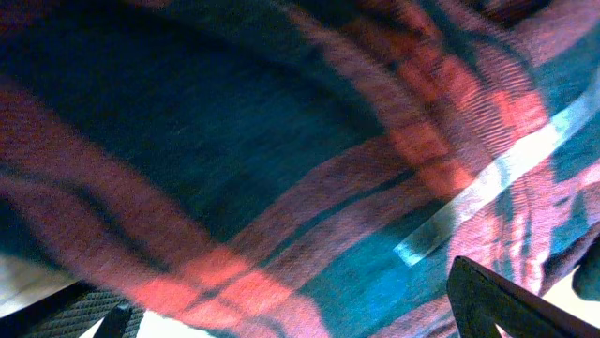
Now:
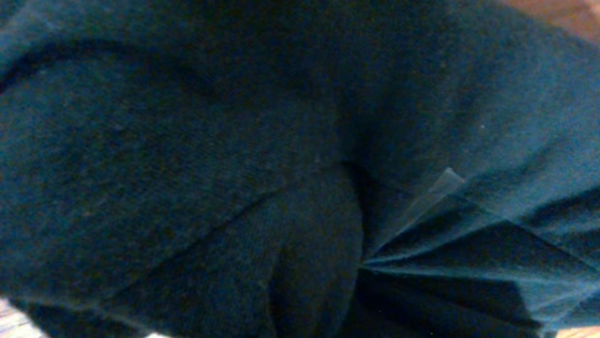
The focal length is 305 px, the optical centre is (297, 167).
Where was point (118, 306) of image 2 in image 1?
on the gripper
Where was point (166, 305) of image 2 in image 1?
on the gripper
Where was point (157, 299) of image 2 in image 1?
on the gripper
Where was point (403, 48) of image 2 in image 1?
out of view
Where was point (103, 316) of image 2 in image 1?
on the gripper
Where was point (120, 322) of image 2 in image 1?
on the gripper
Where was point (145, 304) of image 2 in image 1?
on the gripper
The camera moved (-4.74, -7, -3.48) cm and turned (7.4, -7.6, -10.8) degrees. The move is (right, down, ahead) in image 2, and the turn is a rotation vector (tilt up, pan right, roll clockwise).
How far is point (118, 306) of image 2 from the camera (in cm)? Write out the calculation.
Match in image 1: it moves with the camera, so can't triangulate
Estimated depth ~ 5.6 cm
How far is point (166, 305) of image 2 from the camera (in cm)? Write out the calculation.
Match in image 1: it moves with the camera, so can't triangulate
Estimated depth ~ 6.1 cm
